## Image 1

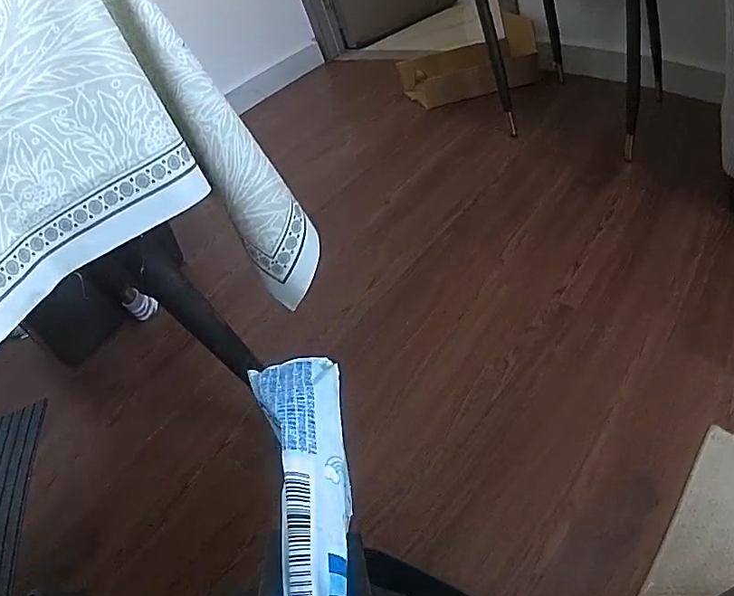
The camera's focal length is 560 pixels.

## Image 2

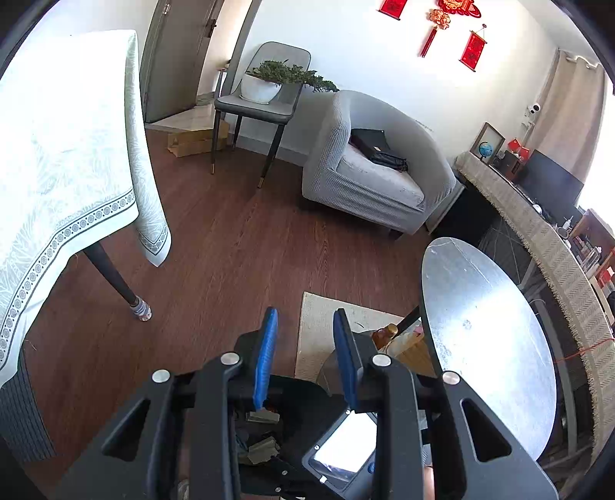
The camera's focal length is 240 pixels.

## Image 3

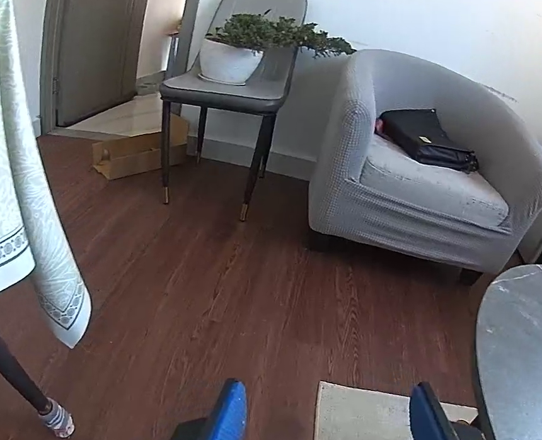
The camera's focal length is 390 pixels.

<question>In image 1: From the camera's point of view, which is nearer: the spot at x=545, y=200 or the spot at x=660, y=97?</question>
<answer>spot at x=545, y=200</answer>
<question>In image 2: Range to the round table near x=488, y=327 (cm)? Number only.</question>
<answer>27</answer>
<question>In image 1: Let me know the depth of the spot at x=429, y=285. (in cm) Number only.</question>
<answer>96</answer>
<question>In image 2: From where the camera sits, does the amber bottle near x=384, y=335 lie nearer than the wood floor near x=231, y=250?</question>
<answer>Yes.</answer>
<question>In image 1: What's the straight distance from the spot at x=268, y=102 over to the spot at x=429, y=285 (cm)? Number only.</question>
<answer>130</answer>
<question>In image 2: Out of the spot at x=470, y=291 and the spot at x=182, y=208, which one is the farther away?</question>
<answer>spot at x=182, y=208</answer>
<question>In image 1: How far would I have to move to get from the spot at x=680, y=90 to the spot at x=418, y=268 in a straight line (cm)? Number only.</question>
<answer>103</answer>
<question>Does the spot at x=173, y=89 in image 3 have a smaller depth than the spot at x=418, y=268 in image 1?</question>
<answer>No.</answer>
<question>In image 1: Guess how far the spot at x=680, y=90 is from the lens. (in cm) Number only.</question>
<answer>132</answer>
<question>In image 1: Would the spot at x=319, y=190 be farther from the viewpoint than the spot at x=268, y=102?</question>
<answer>No.</answer>
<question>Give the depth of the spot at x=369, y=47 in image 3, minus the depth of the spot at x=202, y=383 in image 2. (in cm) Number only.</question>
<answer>138</answer>
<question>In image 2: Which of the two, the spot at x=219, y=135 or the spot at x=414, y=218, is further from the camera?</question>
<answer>spot at x=219, y=135</answer>
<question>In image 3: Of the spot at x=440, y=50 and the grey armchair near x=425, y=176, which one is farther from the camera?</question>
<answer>spot at x=440, y=50</answer>
